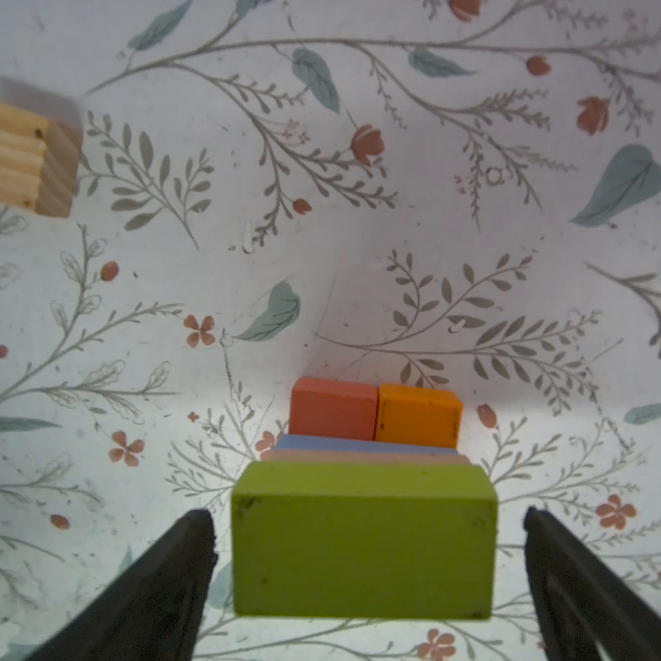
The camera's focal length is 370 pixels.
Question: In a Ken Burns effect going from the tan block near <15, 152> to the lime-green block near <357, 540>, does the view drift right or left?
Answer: Right

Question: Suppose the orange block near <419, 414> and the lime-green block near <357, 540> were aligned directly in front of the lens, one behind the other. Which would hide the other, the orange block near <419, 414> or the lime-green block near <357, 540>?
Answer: The lime-green block

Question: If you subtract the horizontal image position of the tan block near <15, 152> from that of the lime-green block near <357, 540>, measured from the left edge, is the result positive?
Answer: Yes

